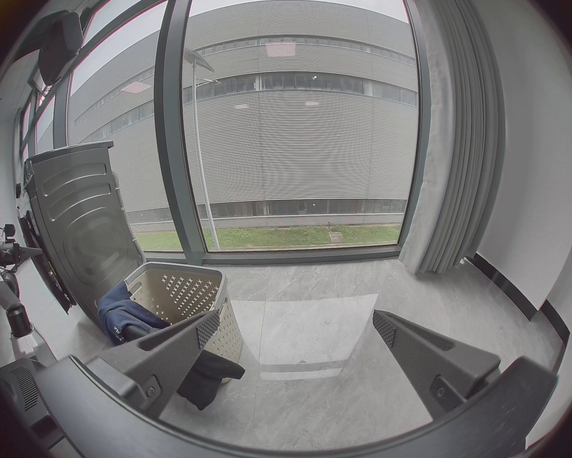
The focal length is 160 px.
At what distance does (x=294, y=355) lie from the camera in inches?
21.09

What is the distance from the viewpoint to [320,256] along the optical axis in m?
1.057

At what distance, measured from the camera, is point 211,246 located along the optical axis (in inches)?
43.81

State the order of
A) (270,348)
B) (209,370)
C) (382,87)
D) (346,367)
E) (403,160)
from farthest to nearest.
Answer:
(403,160), (382,87), (270,348), (346,367), (209,370)

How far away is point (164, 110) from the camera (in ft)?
1.966

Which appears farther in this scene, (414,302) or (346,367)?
(414,302)

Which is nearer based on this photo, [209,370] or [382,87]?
[209,370]

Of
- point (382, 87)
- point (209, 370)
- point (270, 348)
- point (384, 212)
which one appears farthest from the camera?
point (384, 212)

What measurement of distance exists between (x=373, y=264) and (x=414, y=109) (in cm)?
105.3

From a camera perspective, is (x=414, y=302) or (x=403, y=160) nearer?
(x=414, y=302)

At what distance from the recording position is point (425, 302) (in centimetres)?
66.9

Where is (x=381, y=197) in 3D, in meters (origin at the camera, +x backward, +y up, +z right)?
(-0.973, 0.204, 0.627)

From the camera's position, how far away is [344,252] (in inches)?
42.38

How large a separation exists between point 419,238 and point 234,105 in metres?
1.275

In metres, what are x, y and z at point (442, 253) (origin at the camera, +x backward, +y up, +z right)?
(-0.757, -0.150, 0.954)

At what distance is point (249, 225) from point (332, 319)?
723mm

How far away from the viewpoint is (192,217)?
0.960 m

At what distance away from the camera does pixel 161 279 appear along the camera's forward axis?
1.747 feet

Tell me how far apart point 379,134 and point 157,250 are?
1.761 m

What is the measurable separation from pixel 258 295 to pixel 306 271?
0.330 metres

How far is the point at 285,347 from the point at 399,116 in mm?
1347

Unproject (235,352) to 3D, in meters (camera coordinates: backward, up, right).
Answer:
(-0.487, -0.434, -0.183)

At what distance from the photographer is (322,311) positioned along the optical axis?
0.723m
